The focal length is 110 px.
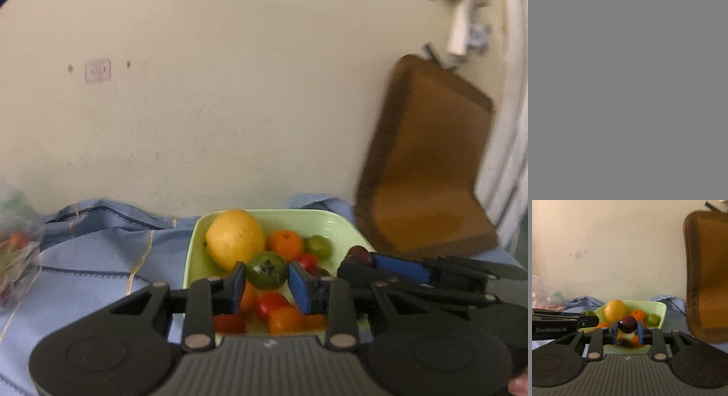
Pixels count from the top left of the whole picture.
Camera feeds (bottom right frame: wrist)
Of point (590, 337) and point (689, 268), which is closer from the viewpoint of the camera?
point (590, 337)

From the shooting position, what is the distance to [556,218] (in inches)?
12.23

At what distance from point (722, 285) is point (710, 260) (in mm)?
78

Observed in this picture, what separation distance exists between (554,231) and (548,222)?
8.7 cm

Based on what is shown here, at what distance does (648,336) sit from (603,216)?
1.141 ft

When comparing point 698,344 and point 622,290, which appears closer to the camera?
point 698,344

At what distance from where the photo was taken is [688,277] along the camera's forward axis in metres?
0.267

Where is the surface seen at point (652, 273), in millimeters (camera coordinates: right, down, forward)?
(64, -70, 309)

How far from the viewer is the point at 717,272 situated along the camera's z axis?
219 mm

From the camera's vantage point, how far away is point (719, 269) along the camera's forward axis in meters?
0.214

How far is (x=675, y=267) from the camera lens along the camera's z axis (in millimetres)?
280

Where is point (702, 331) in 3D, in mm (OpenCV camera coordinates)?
(161, 74, 205)

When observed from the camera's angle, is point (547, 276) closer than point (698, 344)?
No

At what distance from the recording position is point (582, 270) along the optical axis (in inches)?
14.99

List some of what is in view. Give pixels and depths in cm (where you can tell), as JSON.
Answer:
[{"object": "clear plastic bag", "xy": [539, 296]}, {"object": "brown woven mat", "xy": [720, 275], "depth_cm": 22.0}, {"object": "dark red fruit", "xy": [627, 324], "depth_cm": 13.8}]

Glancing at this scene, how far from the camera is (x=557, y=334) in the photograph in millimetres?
84

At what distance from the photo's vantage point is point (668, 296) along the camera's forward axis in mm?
313

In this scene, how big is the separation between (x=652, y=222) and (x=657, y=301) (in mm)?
225
